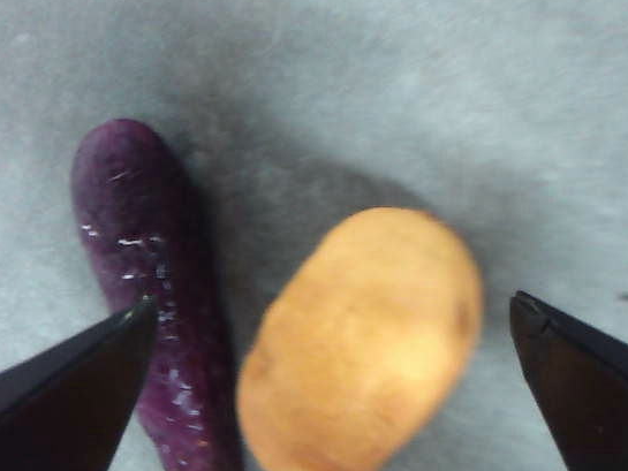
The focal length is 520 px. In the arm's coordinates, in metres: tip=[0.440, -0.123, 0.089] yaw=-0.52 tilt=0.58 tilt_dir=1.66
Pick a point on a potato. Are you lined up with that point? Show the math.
Potato: at (362, 344)
Going straight down, the gripper lands at: (355, 306)
Error right in the image ≈ 0.001 m
Error up in the image ≈ -0.011 m
Image right, in the arm's axes = (cos(yaw), sin(yaw)) = (cos(-0.52), sin(-0.52)) = (0.868, -0.497)
Image up, in the arm's axes = (-sin(yaw), cos(yaw)) = (0.497, 0.868)
Move = error right * image right + error up * image up = 0.001 * (0.868, -0.497) + (-0.011) * (0.497, 0.868) = (-0.005, -0.010) m
New position = tip + move = (0.440, -0.123) + (-0.005, -0.010) = (0.435, -0.133) m
Length of the move = sqrt((-0.005)^2 + (-0.010)^2) = 0.011 m
Lined up (within 0.02 m)? 0.011 < 0.02, so yes
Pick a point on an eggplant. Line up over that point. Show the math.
Eggplant: at (156, 275)
Going straight down, the gripper lands at: (355, 306)
Error right in the image ≈ -0.084 m
Error up in the image ≈ 0.008 m
Image right, in the arm's axes = (cos(yaw), sin(yaw)) = (cos(-0.52), sin(-0.52)) = (0.868, -0.497)
Image up, in the arm's axes = (-sin(yaw), cos(yaw)) = (0.497, 0.868)
Move = error right * image right + error up * image up = -0.084 * (0.868, -0.497) + 0.008 * (0.497, 0.868) = (-0.069, 0.049) m
New position = tip + move = (0.440, -0.123) + (-0.069, 0.049) = (0.371, -0.074) m
Length of the move = sqrt((-0.069)^2 + 0.049^2) = 0.085 m
Lined up before moving (within 0.02 m)? 0.085 >= 0.02, so no
